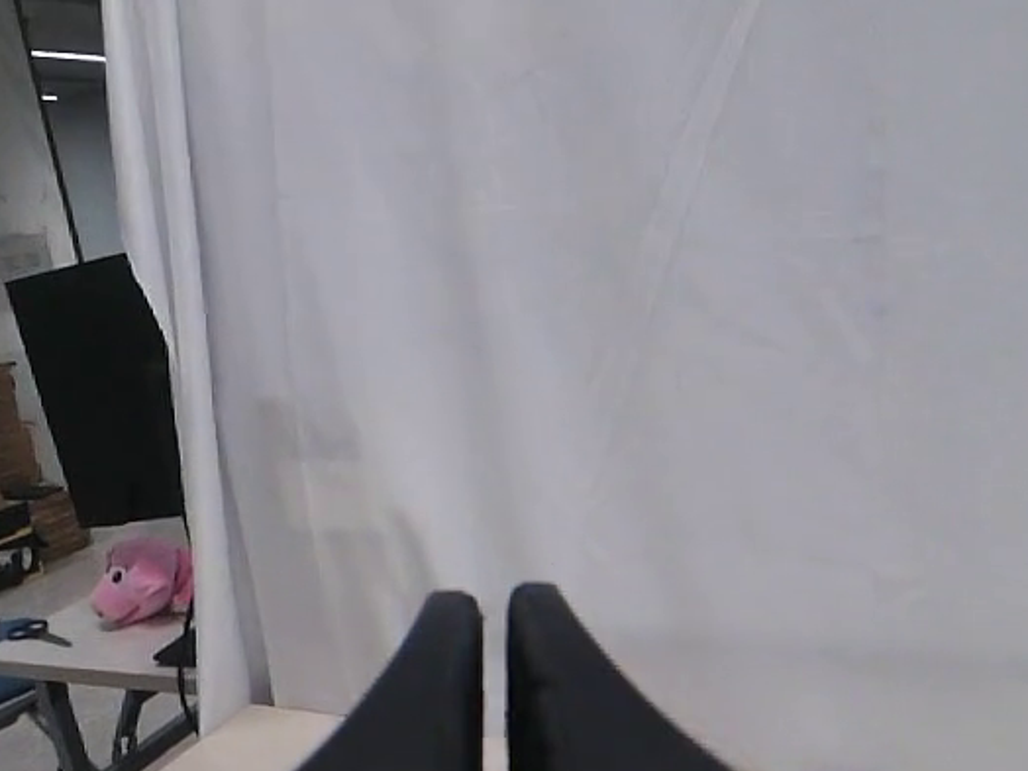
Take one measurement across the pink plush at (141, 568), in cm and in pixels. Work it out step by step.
Real span ≈ 12.5 cm
Edges: (141, 538), (141, 622)
Span in pixels = 622 - 538 = 84 px
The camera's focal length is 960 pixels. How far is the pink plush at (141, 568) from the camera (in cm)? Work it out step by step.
Distance = focal length × real span / span in pixels = 960 × 12.5 / 84 = 142.9 cm
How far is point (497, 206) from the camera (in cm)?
81.2
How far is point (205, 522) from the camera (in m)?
1.014
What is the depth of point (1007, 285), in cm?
65.2
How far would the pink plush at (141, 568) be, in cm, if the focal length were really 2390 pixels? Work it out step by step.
Distance = focal length × real span / span in pixels = 2390 × 12.5 / 84 = 355.7 cm
